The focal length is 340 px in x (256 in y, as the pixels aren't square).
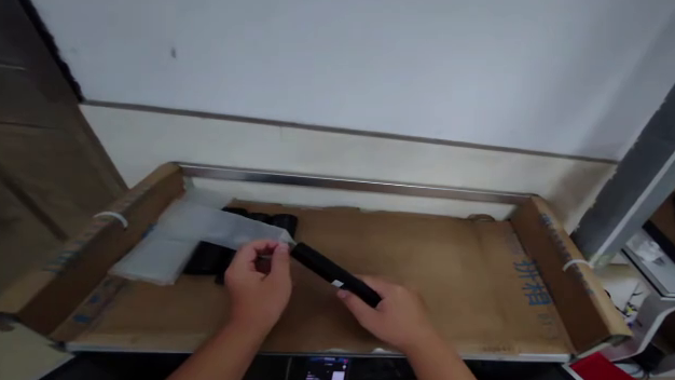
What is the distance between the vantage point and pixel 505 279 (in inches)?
18.75

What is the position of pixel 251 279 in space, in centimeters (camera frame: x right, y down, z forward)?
(-9.3, 13.4, 39.6)

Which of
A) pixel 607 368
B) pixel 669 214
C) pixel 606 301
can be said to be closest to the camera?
pixel 606 301

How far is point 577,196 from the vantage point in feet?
1.911

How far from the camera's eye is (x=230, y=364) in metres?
0.335

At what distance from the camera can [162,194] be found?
55.8 cm

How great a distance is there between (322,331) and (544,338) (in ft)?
0.964

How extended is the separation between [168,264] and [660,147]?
2.126 ft

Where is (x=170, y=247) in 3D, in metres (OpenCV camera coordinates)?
(-0.220, 0.107, 0.510)

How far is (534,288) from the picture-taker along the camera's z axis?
0.455 metres

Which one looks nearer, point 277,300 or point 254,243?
point 277,300

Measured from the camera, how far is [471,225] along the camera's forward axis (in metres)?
0.607

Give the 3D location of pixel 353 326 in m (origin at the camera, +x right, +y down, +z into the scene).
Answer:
(0.020, 0.231, 0.414)

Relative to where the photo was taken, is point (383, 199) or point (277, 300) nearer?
point (277, 300)

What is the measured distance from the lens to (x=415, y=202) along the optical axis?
2.155 feet

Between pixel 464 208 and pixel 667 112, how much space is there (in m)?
0.366

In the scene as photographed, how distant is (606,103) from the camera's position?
45.9 centimetres

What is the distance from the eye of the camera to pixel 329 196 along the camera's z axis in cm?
66.8

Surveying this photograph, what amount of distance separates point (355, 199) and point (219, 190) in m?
0.242

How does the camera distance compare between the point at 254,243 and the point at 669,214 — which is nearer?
the point at 254,243

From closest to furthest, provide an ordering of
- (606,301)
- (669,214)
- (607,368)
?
1. (606,301)
2. (669,214)
3. (607,368)

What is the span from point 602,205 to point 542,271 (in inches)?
6.25

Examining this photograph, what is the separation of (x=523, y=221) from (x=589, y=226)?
0.120m
